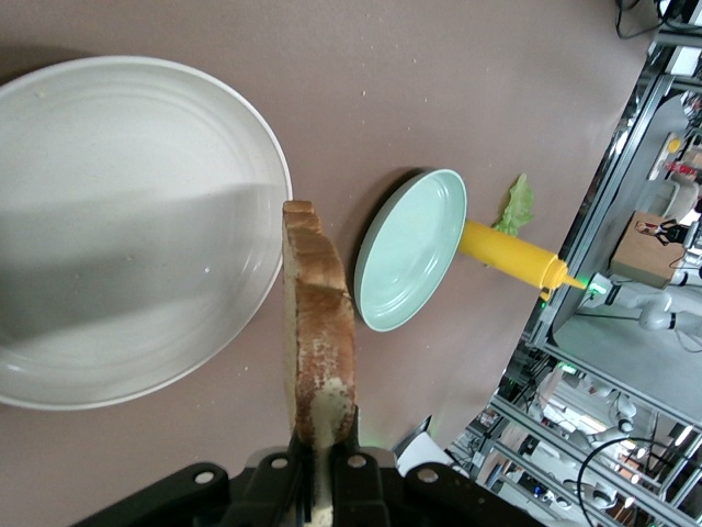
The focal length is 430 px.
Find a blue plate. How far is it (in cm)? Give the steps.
Position in the image: (412, 236)
Endpoints: (370, 325), (447, 171)
Size in pixels = sqrt((447 - 370)**2 + (325 - 171)**2) = 172 px
Physical size ~ 19.6 cm
Depth = focal length * physical size / size in pixels = 430 * 19.6 / 172 = 49.0 cm
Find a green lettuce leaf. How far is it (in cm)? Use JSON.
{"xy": [518, 214], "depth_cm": 78.1}
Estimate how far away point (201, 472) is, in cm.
10.9
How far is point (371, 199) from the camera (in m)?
0.428
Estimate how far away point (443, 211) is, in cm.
53.5
